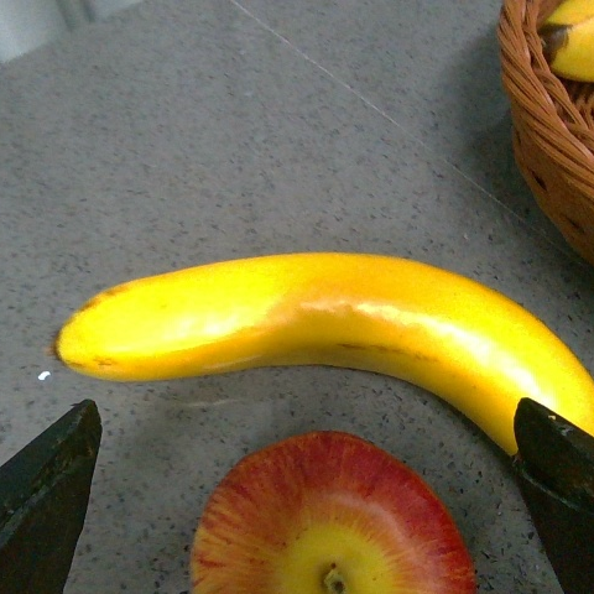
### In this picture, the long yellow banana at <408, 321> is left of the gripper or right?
Right

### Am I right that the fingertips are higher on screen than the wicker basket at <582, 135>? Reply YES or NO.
NO

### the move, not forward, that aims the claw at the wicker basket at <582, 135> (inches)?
3.6 inches to the right, then 1.5 inches up

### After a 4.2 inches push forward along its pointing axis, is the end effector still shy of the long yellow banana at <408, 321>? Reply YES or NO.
NO

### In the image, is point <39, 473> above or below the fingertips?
Below

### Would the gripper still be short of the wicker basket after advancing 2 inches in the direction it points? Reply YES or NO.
YES

